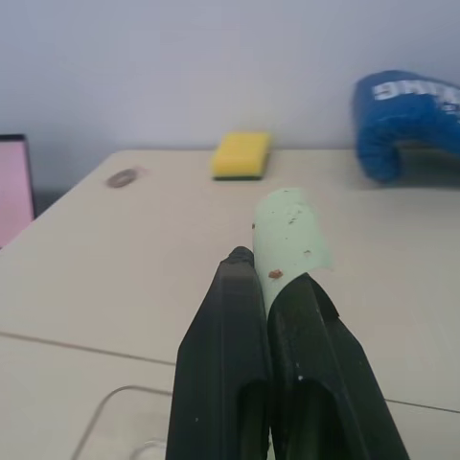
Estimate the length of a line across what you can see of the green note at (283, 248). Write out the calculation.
True size ≈ 1.5 cm
Edges: (254, 256), (323, 239)
Size in pixels = sqrt((323 - 254)^2 + (256 - 239)^2) = 71 px
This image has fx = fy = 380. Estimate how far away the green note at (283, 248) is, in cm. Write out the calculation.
Distance from the camera = focal length * true size / size in pixels = 380 * 1.5 / 71 = 8.0 cm
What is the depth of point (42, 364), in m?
0.282
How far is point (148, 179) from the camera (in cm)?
53.7
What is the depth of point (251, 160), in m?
0.480
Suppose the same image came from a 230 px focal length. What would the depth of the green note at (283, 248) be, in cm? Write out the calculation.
Distance from the camera = focal length * true size / size in pixels = 230 * 1.5 / 71 = 4.9 cm
